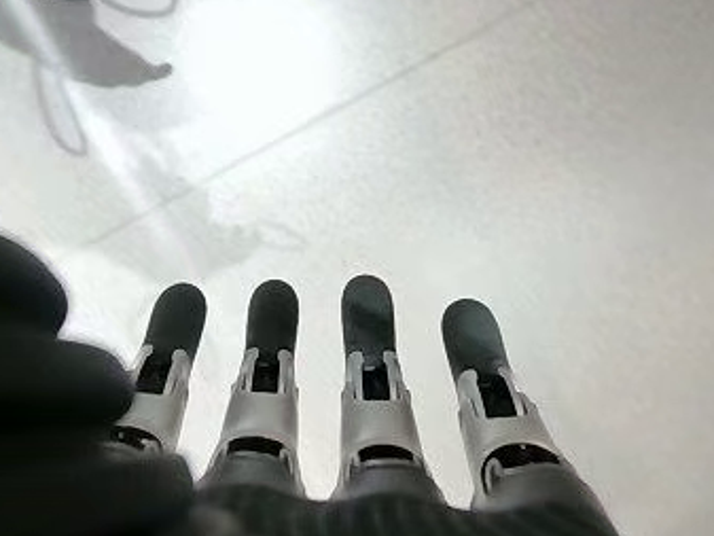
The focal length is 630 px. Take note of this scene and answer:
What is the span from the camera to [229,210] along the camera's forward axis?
1.853 ft

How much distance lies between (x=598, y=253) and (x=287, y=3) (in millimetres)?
402

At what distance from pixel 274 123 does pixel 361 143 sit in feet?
0.277

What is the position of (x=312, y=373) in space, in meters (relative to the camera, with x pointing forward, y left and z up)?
(0.636, 0.046, -0.106)

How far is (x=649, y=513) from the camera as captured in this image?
774 mm

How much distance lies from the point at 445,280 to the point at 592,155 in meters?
0.190

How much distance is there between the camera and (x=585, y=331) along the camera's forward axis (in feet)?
2.284

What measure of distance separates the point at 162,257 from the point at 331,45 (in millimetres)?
247

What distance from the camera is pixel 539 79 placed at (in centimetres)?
60.4

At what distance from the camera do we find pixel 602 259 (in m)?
0.677

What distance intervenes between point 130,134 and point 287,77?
0.485 feet

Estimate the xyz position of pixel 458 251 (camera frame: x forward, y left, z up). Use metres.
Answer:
(0.635, -0.099, 0.018)

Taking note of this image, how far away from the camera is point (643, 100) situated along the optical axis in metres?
0.636

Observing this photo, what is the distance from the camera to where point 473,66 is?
0.585 metres

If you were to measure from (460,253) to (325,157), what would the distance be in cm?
16.9

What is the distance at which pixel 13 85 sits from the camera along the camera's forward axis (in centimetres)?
47.5

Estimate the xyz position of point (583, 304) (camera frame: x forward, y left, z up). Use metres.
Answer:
(0.686, -0.233, -0.035)

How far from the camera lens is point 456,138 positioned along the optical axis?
0.602 metres
